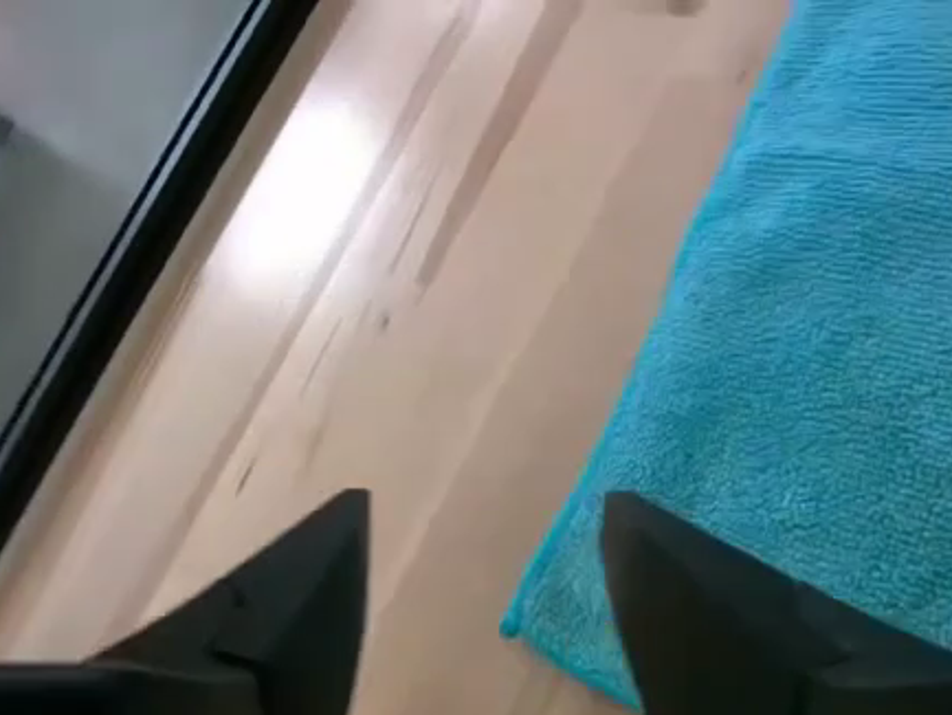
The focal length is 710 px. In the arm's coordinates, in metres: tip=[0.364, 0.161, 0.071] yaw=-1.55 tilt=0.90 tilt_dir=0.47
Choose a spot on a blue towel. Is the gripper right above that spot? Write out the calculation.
Blue towel: pixel (871, 419)
Spot straight below the gripper: (642, 604)
Offset right in the picture ~ 0.059 m
Offset up in the picture ~ 0.038 m
Picture right, in the arm's axes = (cos(yaw), sin(yaw)) = (cos(-1.55), sin(-1.55)) = (0.021, -1.000)
Picture up, in the arm's axes = (-sin(yaw), cos(yaw)) = (1.000, 0.021)
Move = offset right * picture right + offset up * picture up = 0.059 * (0.021, -1.000) + 0.038 * (1.000, 0.021) = (0.039, -0.058) m
New position = tip + move = (0.364, 0.161) + (0.039, -0.058) = (0.403, 0.103) m
Distance to move = sqrt(0.039**2 + (-0.058)**2) = 0.070 m
Lined up (within 0.02 m)? 0.070 >= 0.02, so no
